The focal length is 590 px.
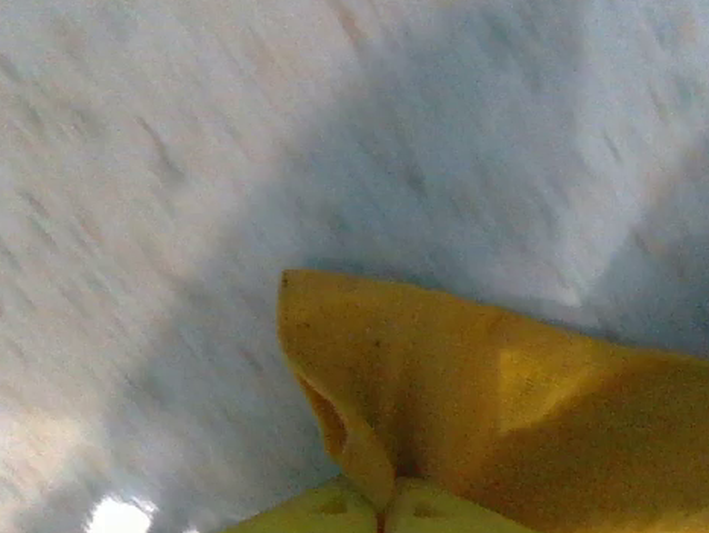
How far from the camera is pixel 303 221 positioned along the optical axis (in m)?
0.084

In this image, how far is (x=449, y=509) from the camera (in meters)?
0.076

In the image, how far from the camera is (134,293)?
0.283ft

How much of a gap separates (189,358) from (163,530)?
0.099 ft

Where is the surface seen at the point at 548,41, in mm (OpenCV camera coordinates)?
(26, -29, 78)

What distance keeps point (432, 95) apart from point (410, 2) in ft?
0.039

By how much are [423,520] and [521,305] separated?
3.3 cm

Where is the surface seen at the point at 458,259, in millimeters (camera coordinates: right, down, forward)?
(15, -1, 84)

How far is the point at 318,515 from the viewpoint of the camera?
0.075 metres

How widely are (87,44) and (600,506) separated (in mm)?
97

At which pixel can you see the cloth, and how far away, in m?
(525,401), 0.084 m

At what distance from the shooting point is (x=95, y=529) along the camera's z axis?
94 mm

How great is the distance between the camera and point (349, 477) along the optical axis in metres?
0.083

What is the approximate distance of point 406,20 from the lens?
0.078m

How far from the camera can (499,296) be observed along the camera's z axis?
8.5 cm
